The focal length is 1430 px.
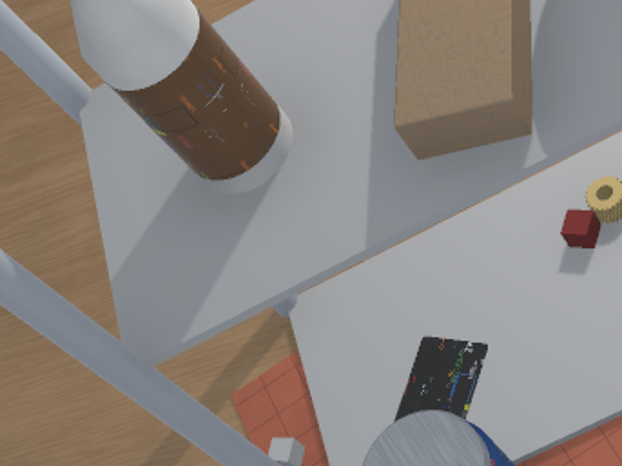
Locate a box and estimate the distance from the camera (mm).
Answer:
(465,20), 749 mm

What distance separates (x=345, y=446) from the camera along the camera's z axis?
3.346 ft

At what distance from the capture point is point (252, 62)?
2.807ft

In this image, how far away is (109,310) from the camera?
1.21 meters

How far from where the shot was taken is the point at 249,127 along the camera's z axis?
0.78 m

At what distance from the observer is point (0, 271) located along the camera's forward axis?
686 mm

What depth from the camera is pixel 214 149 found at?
77.4 centimetres

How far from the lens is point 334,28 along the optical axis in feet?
2.75

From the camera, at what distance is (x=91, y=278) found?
4.060ft
